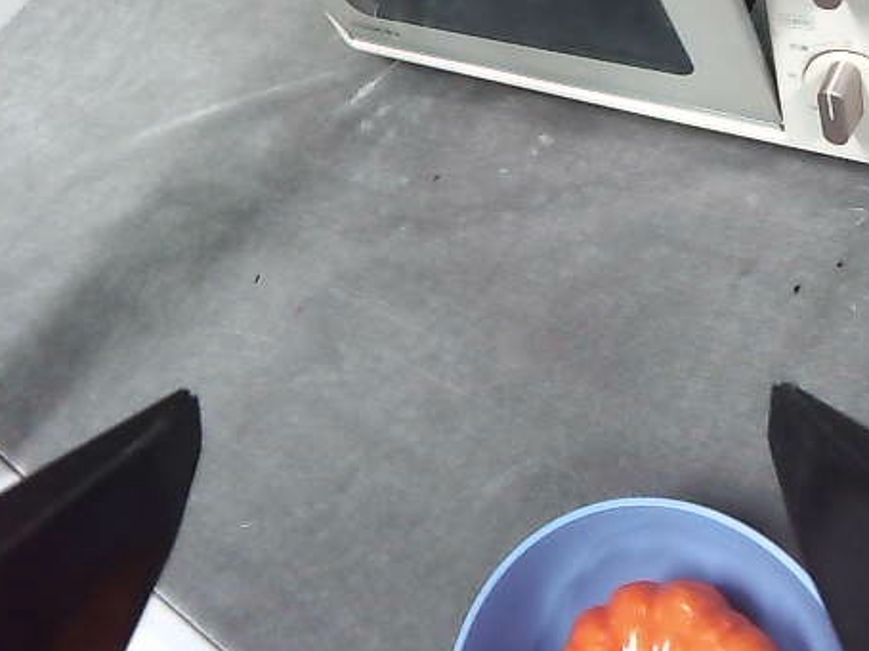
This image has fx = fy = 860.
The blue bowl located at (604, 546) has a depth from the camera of 32.1 centimetres.
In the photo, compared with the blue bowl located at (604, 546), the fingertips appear higher.
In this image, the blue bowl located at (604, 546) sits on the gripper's right.
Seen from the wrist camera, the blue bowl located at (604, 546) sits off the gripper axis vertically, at 16.1 centimetres down.
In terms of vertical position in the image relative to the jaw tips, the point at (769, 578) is further down.
